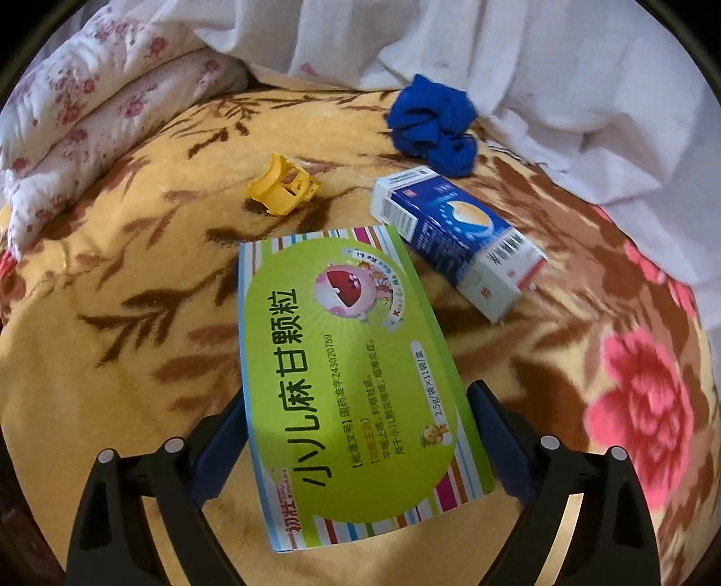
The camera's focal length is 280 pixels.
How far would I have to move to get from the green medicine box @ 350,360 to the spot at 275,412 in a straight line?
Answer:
~34mm
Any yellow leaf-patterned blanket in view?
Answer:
yes
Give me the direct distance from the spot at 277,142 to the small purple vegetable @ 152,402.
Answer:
I don't see a small purple vegetable.
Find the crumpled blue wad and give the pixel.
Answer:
432,121
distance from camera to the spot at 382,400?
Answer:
~96mm
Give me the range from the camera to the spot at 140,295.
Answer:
~151mm
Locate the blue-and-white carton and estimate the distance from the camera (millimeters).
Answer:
455,235, 144mm
